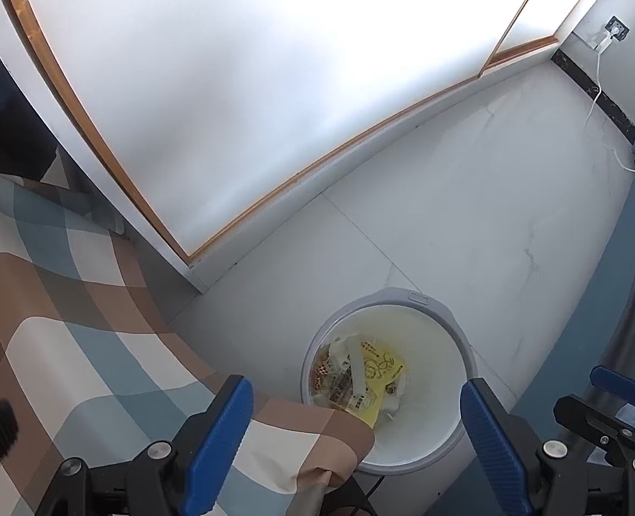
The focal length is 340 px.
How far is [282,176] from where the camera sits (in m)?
0.49

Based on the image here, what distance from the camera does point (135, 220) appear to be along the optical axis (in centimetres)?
31.3

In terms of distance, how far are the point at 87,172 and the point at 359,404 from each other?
0.47 meters

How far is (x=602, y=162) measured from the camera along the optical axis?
796 millimetres

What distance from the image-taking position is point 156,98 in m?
0.23

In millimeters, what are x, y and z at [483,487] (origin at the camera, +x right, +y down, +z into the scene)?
(245, 343, 371)

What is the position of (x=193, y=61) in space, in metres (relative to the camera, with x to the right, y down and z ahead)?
(-0.102, -0.159, 0.223)

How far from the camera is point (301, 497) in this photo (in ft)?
0.58

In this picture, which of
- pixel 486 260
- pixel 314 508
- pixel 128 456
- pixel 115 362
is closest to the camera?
pixel 128 456

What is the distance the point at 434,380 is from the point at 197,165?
0.40 m

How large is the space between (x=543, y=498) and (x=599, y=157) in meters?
1.24

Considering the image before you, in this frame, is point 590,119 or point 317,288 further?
point 590,119

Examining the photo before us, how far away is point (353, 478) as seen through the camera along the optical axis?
1.532 feet

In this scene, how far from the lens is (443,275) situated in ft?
2.00

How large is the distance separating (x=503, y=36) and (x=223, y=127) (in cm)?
67.1

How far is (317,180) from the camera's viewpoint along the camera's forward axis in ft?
1.92
